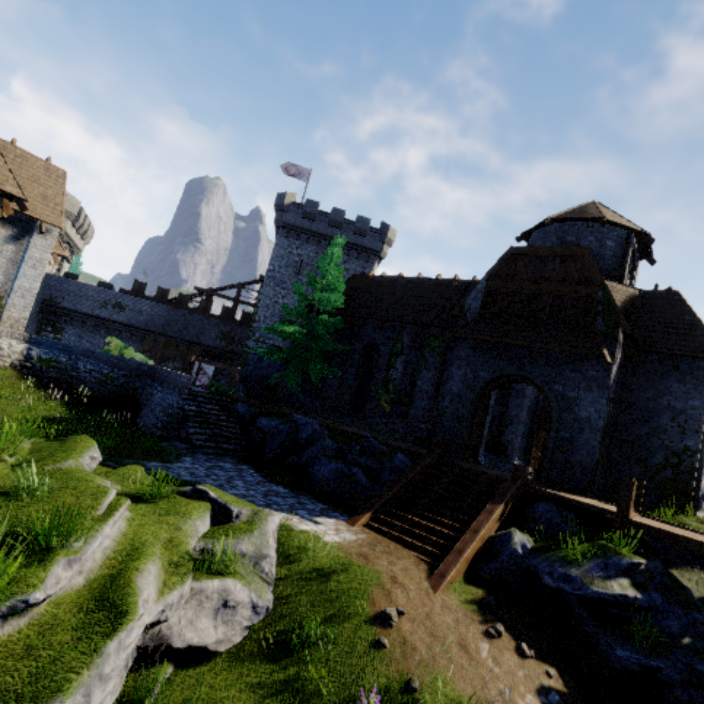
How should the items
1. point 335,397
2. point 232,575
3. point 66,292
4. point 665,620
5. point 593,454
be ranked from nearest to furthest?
point 232,575
point 665,620
point 593,454
point 335,397
point 66,292

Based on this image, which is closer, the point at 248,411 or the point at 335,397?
the point at 248,411

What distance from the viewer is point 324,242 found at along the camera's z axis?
45174 mm

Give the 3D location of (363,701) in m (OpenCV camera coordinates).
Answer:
(0.21, 5.45, 7.36)

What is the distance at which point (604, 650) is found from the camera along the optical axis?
10.1 metres

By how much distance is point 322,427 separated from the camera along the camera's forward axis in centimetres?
1826

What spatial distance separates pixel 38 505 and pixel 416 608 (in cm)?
716

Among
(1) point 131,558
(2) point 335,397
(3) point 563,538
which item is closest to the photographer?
(1) point 131,558

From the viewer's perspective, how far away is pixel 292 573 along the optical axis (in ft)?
32.6

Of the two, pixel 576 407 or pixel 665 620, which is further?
pixel 576 407

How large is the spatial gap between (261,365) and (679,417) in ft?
62.6

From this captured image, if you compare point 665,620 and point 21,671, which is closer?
point 21,671

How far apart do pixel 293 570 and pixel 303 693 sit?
2.44 metres

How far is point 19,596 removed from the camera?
5.86 metres

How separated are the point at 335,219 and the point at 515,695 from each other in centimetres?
4080

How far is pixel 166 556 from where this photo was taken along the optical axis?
825 cm

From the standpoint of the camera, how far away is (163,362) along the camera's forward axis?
4415cm

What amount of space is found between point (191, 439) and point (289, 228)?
99.3 feet

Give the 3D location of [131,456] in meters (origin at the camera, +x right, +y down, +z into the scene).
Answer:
(-6.62, 3.18, 14.81)

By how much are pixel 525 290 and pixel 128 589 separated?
16.2 metres

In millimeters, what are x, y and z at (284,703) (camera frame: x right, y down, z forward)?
(-1034, 5602, 7637)

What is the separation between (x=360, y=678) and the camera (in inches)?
319

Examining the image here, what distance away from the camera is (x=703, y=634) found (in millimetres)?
10490
